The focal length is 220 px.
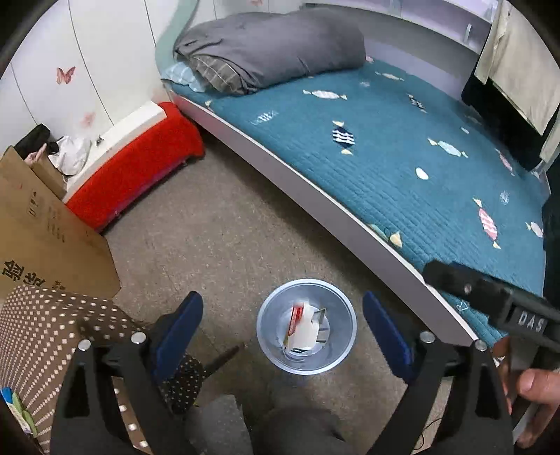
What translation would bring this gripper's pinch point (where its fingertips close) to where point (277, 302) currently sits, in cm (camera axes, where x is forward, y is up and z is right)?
(44.1, -15.3, -1.2)

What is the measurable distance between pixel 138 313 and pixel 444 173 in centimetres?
127.6

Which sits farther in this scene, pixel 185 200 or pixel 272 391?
pixel 185 200

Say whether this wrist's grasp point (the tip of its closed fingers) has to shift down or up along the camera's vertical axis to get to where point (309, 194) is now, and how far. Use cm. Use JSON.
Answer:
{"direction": "up", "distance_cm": 13.8}

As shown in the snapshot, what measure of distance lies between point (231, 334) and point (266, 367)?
0.594ft

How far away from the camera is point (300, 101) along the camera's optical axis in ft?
2.213

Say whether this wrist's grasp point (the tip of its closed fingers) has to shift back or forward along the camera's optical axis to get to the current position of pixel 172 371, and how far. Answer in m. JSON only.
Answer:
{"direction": "back", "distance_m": 0.062}

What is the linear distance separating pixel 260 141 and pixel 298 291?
0.445 m

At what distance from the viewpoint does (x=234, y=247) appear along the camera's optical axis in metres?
0.897

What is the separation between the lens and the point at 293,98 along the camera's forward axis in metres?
0.688

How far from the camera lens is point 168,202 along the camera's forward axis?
1.031m

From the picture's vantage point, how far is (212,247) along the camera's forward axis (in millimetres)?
902

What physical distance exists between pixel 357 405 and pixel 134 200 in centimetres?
151.0

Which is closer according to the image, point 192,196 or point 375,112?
point 375,112

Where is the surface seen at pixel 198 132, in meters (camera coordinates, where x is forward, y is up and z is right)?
(1.007, 0.548, -0.447)

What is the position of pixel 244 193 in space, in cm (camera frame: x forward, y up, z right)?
(102.5, 19.5, -17.7)

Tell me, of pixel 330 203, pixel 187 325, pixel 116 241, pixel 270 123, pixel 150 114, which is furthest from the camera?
pixel 116 241

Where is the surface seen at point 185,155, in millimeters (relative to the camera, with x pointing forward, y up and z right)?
(1051, 430, -528)

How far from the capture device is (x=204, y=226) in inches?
37.55

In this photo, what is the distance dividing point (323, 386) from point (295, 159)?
756 millimetres

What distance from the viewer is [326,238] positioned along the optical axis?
2.920 feet

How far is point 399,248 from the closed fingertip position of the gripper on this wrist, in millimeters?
372

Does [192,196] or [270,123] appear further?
[192,196]

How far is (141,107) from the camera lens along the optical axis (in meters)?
0.889

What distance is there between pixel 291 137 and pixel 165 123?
2.298ft

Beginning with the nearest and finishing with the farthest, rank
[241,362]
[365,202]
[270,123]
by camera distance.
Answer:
1. [365,202]
2. [270,123]
3. [241,362]

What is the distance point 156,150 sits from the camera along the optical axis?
2.930 ft
